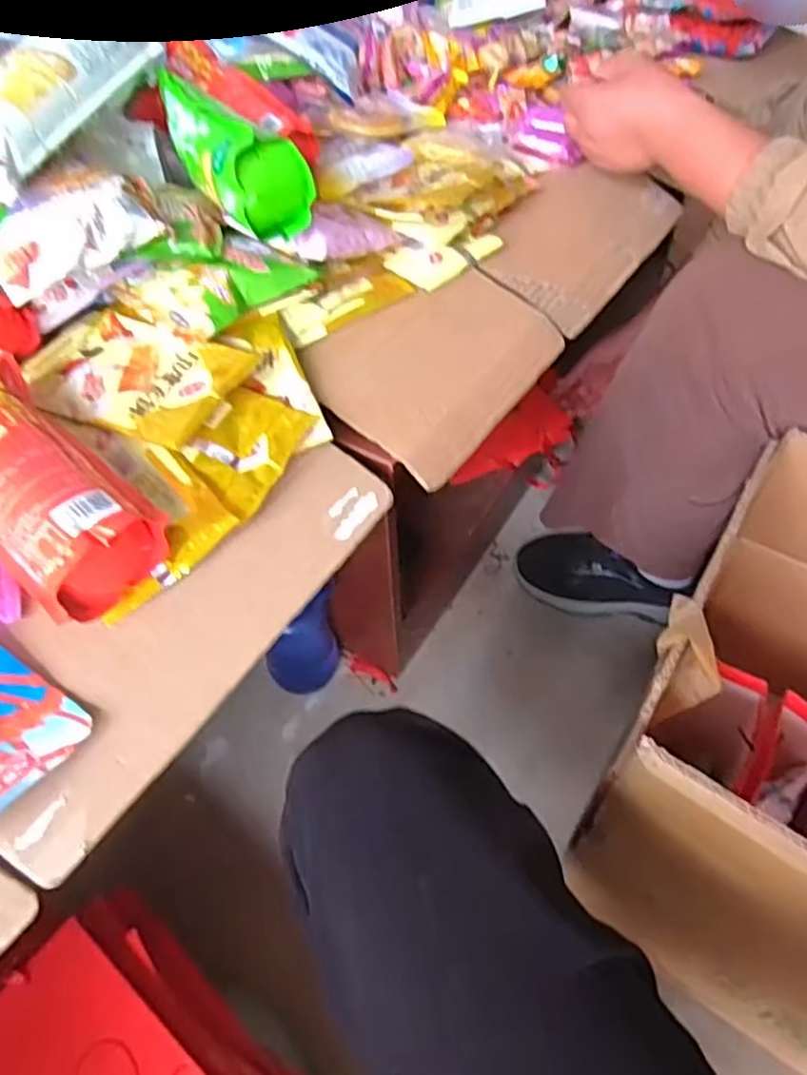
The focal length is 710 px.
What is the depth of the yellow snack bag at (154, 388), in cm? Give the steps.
Edge pixels: (24, 375), (256, 357)
Physical size: about 17.7 cm
Size in pixels = sqrt((256 - 24)^2 + (375 - 357)^2) = 233 px
Distance from the camera = focal length * physical size / size in pixels = 710 * 17.7 / 233 = 53.9 cm
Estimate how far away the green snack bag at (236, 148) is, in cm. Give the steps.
Edge pixels: (161, 99), (317, 191)
Physical size: about 14.9 cm
Size in pixels = sqrt((317 - 161)^2 + (191 - 99)^2) = 181 px
Distance from the camera = focal length * physical size / size in pixels = 710 * 14.9 / 181 = 58.4 cm
